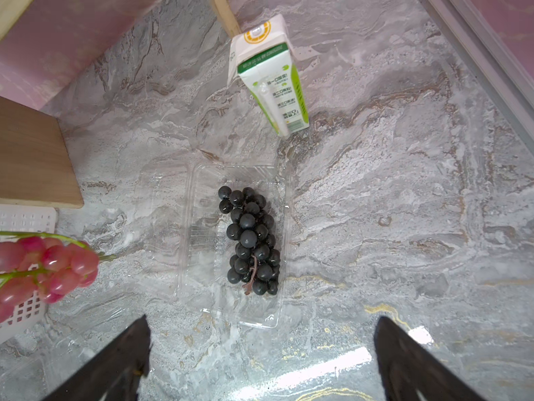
Input: For alignment with the container at (203, 190), what lateral step should the arm take in millimetres? Answer in a sentence.
Output: I need to move sideways to line up with the container at (203, 190), and the move is 85mm left.
Input: remaining fingertip advance to the container at (203, 190) in millimetres? Answer in a sentence.
Output: To be level with the container at (203, 190), the gripper must still advance 254mm.
